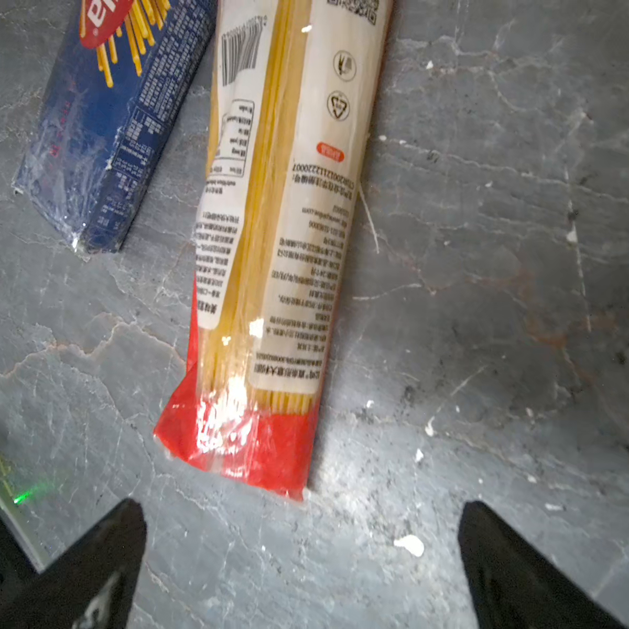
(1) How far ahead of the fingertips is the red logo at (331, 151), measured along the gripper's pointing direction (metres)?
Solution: ~0.098 m.
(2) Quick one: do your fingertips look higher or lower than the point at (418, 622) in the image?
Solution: Higher.
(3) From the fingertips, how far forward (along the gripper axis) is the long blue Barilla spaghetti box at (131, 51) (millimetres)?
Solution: ~163 mm.
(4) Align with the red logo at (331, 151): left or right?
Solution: Right.
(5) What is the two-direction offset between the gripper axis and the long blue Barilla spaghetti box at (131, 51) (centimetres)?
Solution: Left 8.8 cm, up 12.0 cm.
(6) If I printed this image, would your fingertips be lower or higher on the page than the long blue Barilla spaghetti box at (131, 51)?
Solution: Lower.
